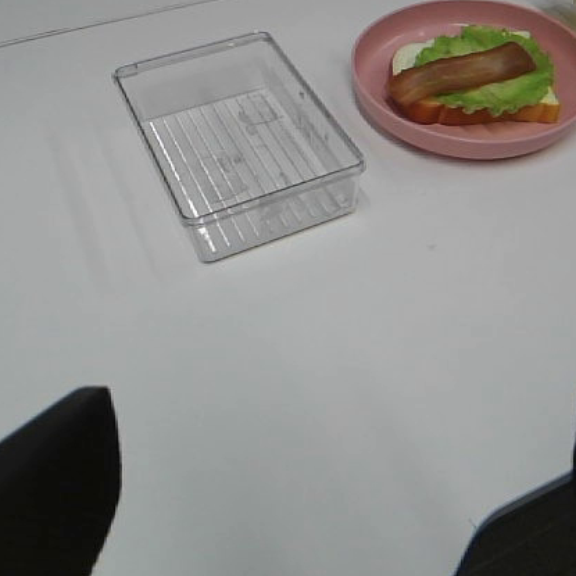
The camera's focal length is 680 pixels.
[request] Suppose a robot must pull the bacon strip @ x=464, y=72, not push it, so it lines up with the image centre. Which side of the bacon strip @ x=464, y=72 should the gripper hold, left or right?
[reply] Left.
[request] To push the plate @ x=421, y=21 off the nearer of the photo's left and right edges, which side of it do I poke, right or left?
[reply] Left.
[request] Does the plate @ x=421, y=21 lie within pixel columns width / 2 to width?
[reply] Yes.
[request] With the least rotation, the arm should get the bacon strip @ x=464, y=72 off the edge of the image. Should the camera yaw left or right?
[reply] Left.
